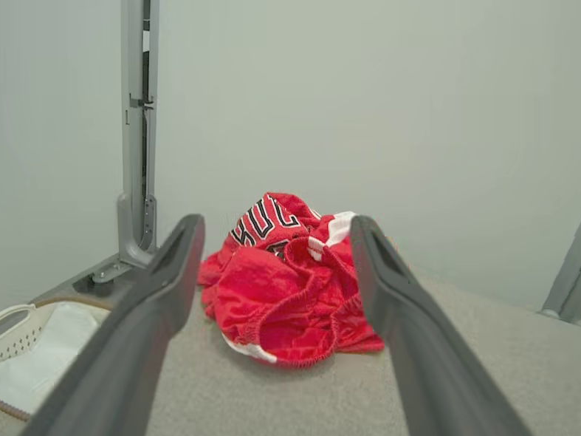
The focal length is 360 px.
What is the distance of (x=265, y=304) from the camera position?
0.353m

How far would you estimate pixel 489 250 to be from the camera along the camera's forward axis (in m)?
0.748

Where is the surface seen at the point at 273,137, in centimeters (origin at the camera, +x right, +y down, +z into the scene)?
(-3.8, -18.6, 82.2)

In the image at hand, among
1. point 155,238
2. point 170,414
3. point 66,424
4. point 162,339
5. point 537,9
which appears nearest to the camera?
point 66,424

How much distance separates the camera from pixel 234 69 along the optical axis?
0.803 metres

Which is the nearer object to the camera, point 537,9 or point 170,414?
point 170,414

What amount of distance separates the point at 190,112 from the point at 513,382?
811 millimetres

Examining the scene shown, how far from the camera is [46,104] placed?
0.645 m

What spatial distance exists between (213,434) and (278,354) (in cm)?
8.4

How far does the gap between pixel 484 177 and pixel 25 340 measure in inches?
36.20

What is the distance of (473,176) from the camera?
71.4 centimetres

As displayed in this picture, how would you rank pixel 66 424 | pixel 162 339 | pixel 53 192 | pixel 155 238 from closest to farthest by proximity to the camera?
pixel 66 424 → pixel 162 339 → pixel 53 192 → pixel 155 238

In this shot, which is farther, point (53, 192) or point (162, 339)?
point (53, 192)

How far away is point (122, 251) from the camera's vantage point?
95.3cm

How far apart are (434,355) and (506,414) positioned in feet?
0.044

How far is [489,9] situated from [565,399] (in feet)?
1.992

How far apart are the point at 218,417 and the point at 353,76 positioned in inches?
25.88

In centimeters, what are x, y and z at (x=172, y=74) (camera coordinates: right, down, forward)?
(-29.1, -35.6, 85.6)

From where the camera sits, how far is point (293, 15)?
2.382 feet

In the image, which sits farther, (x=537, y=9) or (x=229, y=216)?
(x=229, y=216)

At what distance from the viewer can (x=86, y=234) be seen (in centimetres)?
82.8

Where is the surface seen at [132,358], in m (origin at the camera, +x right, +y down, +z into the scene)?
(-0.029, 0.026, 0.064)

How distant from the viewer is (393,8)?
666mm
